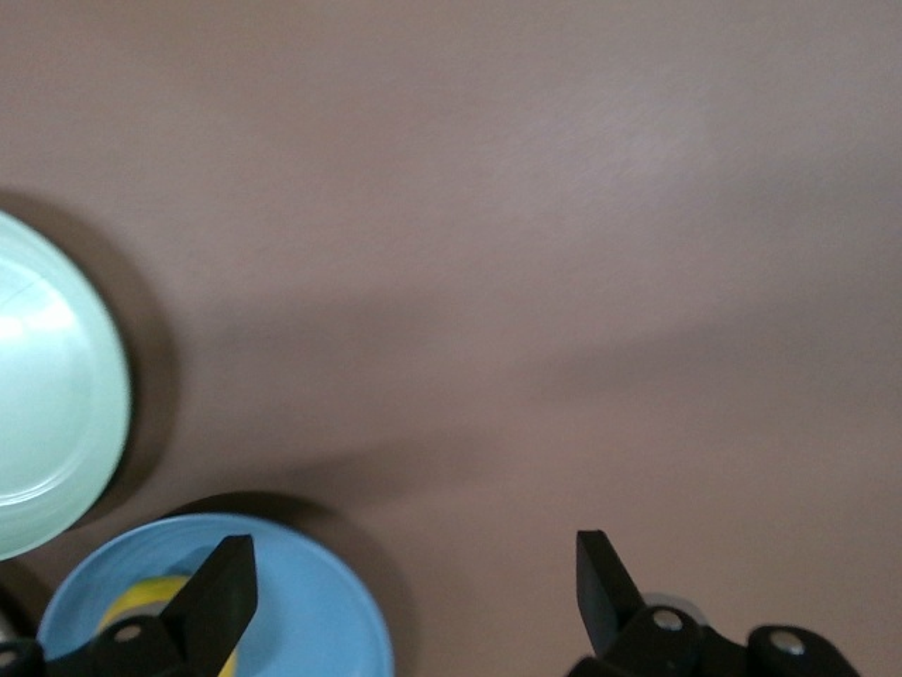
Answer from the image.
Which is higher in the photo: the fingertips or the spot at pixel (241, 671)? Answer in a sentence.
The fingertips are higher in the photo.
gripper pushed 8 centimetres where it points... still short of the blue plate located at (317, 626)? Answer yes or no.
Yes.
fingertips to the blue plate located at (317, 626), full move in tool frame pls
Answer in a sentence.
It's 2.8 inches to the left, 5.4 inches down and 6.2 inches forward in the gripper's frame.
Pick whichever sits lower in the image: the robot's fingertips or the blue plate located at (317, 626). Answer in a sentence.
In the image, the blue plate located at (317, 626) appears lower than the robot's fingertips.
